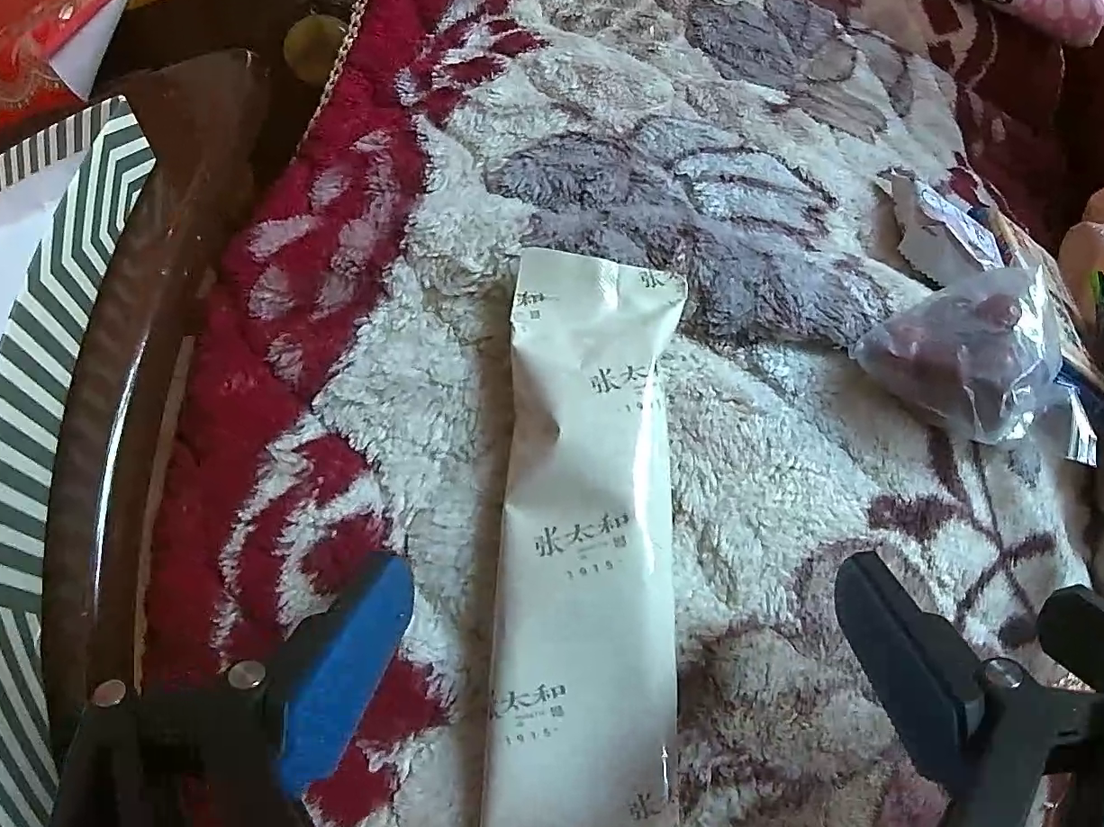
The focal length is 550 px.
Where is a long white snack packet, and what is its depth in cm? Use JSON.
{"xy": [580, 795], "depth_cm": 10.7}
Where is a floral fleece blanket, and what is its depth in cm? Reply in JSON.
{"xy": [680, 84], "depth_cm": 22.8}
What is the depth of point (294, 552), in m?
0.12
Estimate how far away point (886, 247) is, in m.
0.21
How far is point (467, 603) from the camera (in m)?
0.12
